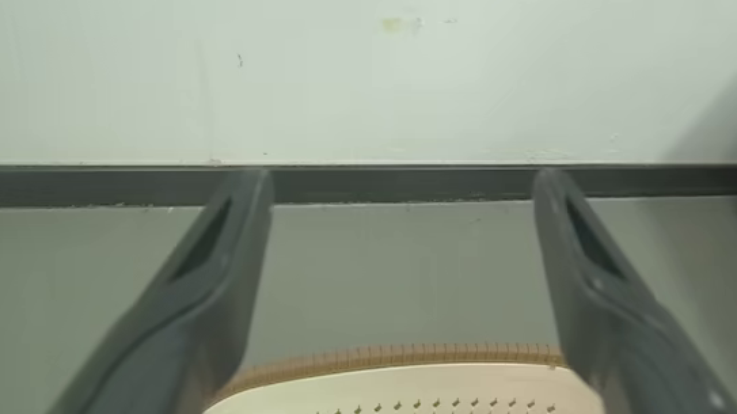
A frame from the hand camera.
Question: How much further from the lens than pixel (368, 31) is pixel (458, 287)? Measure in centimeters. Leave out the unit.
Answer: 8.4

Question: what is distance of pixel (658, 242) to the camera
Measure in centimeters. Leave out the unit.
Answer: 65.9

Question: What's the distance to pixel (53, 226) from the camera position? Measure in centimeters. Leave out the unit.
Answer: 58.4

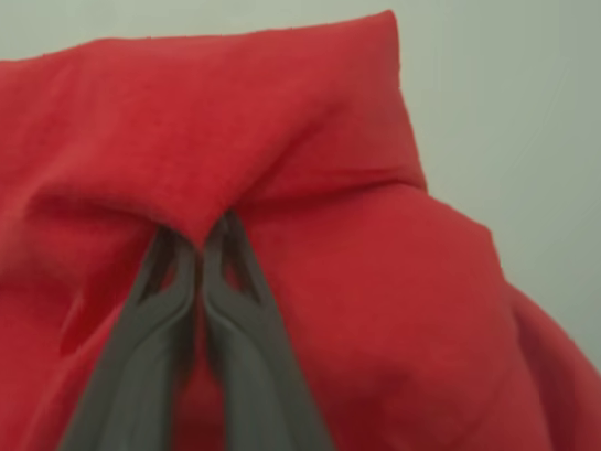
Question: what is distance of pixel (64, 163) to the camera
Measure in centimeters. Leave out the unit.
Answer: 9.8

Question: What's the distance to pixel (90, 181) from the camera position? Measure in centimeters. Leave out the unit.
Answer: 9.3

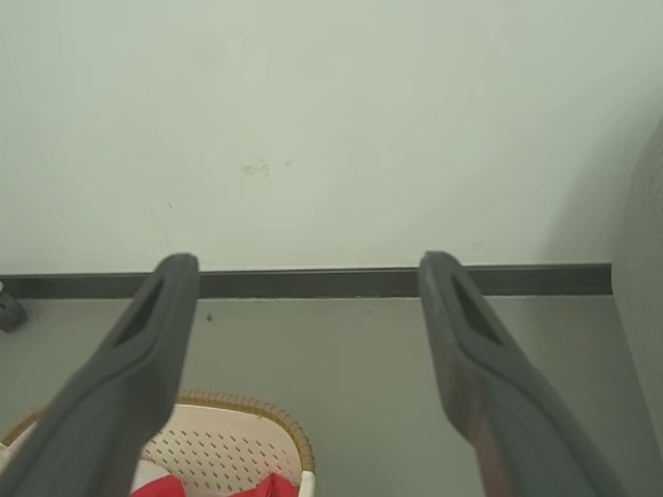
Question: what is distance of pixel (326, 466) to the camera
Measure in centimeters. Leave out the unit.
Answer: 56.1

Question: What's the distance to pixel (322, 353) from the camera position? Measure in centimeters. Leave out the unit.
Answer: 66.5

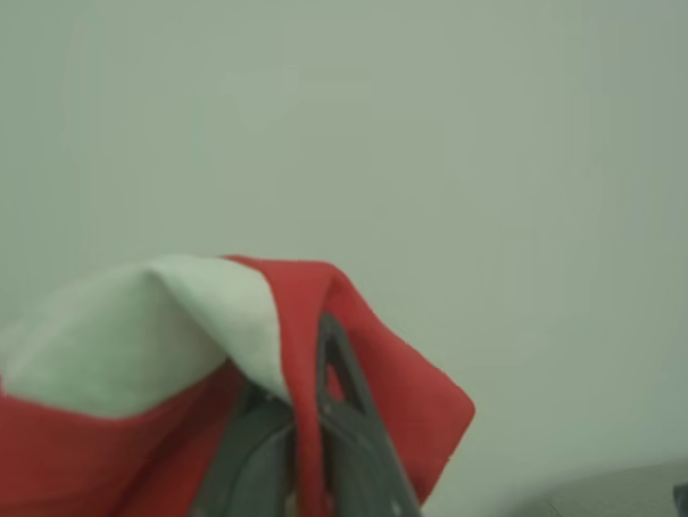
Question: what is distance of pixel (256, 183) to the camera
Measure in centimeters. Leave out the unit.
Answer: 49.1

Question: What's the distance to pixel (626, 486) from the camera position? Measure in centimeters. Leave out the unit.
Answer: 77.5

